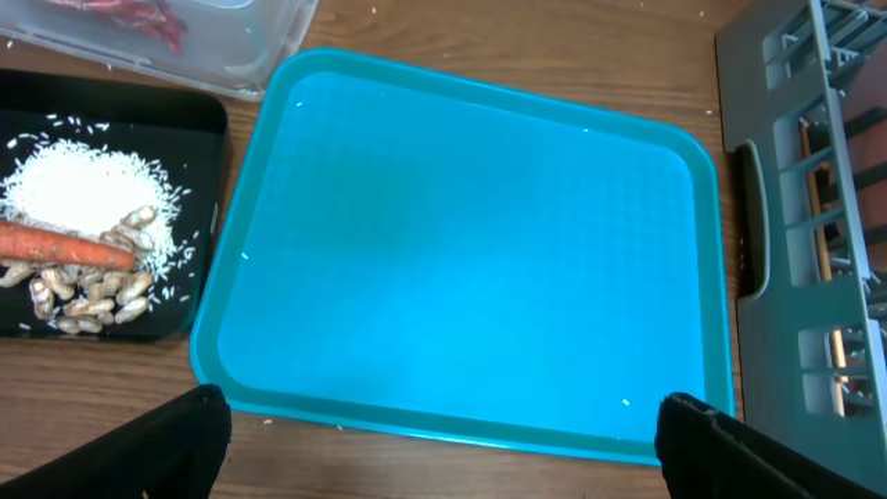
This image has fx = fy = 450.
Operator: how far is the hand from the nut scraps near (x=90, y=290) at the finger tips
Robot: The fingertips are 325 mm from the nut scraps near (x=90, y=290).
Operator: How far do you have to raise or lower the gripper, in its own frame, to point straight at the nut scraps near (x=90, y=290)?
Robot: The gripper's vertical error to the nut scraps near (x=90, y=290), expressed in its own frame, is 88 mm down.
